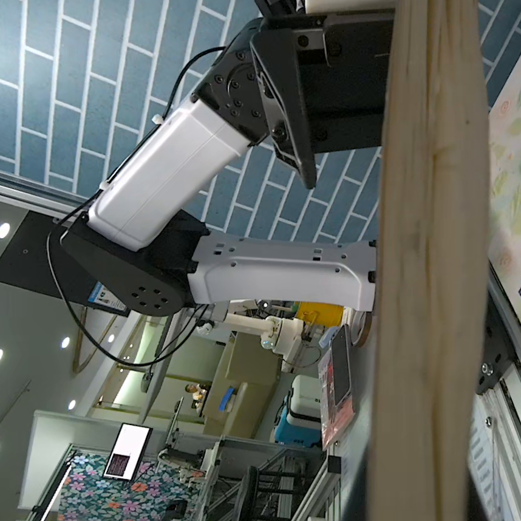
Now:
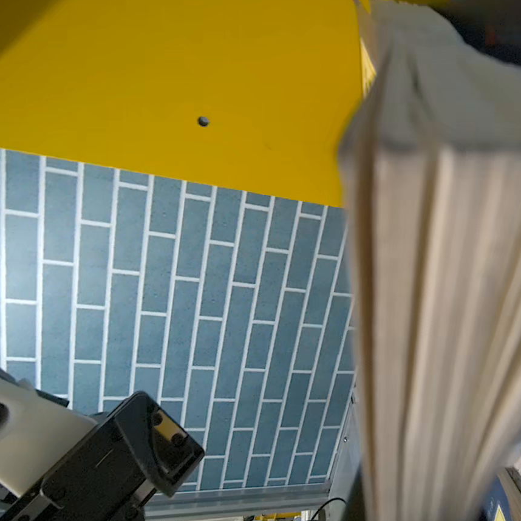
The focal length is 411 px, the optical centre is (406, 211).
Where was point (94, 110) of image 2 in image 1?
out of view
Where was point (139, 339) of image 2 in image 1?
hidden
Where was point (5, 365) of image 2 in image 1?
[124, 50]
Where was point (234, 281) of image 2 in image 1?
hidden
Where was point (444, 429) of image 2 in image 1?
moved
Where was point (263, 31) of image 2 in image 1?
out of view
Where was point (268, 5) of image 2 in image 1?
out of view
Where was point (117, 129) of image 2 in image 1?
out of view
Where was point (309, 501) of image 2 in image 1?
hidden
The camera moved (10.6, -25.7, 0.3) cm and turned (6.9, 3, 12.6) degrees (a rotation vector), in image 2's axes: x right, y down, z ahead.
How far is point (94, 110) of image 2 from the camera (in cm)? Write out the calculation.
In image 1: out of view, so can't triangulate
Depth by eye ≈ 22.4 cm
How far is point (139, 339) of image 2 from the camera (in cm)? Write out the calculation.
In image 1: hidden, so can't triangulate
Depth by eye ≈ 63.8 cm
